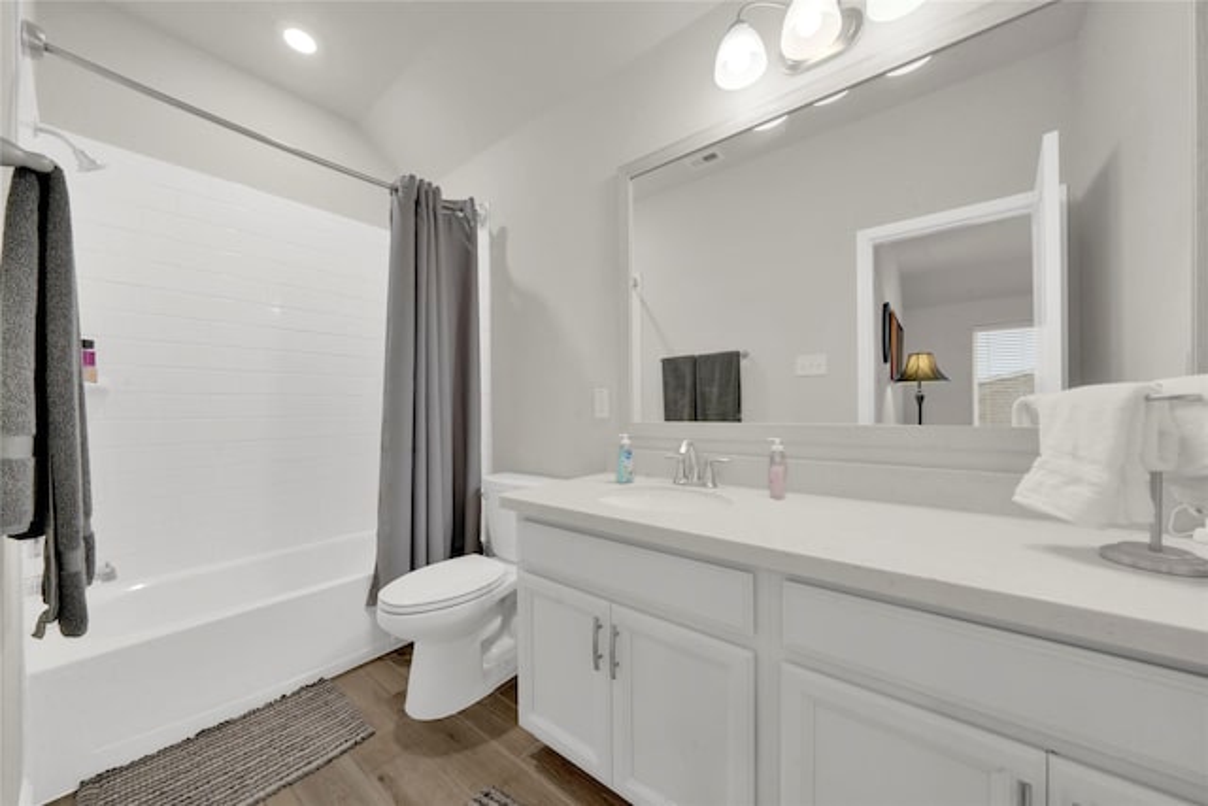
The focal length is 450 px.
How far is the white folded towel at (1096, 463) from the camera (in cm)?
68.3
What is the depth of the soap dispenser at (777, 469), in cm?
128.4
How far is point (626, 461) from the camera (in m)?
1.549
